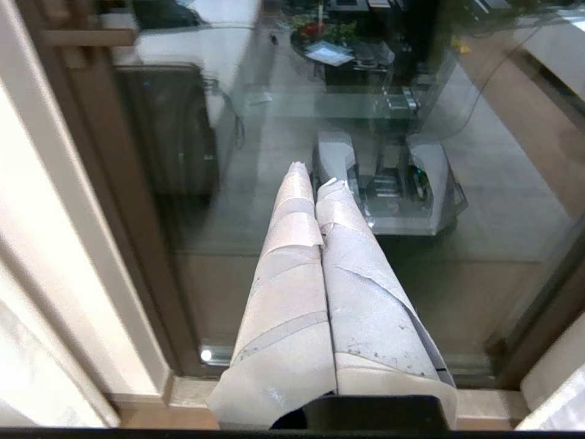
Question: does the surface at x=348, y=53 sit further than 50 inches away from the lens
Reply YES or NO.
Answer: NO

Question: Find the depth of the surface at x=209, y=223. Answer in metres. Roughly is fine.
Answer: Around 0.77 metres

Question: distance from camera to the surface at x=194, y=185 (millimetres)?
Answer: Around 700 millimetres

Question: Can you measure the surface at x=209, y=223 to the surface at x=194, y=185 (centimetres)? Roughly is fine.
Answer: Around 10 centimetres

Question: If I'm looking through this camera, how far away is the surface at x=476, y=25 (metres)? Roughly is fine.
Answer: Around 0.51 metres

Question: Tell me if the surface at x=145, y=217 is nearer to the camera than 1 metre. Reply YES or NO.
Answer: YES

